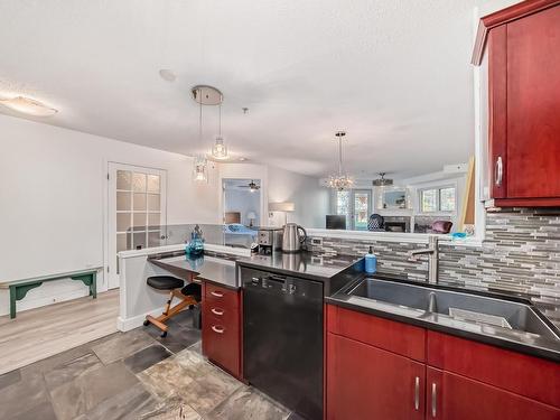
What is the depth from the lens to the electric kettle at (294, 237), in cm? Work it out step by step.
Edges: (292, 222), (292, 252)
True size across the view ≈ 26.6 cm
Size in the image = 252 - 222 = 30 px
Focal length ≈ 230 px
Distance = focal length · true size / size in the image = 230 · 26.6 / 30 = 203.9 cm
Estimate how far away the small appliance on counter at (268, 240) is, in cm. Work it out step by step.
Edges: (270, 226), (270, 254)
True size across the view ≈ 25.3 cm
Size in the image = 254 - 226 = 28 px
Distance = focal length · true size / size in the image = 230 · 25.3 / 28 = 207.8 cm
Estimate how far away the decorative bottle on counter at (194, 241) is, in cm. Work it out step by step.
Edges: (195, 224), (195, 257)
True size across the view ≈ 39.5 cm
Size in the image = 257 - 224 = 33 px
Distance = focal length · true size / size in the image = 230 · 39.5 / 33 = 275.3 cm
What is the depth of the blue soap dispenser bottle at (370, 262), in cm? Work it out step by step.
Edges: (370, 246), (370, 274)
True size across the view ≈ 20.5 cm
Size in the image = 274 - 246 = 28 px
Distance = focal length · true size / size in the image = 230 · 20.5 / 28 = 168.4 cm
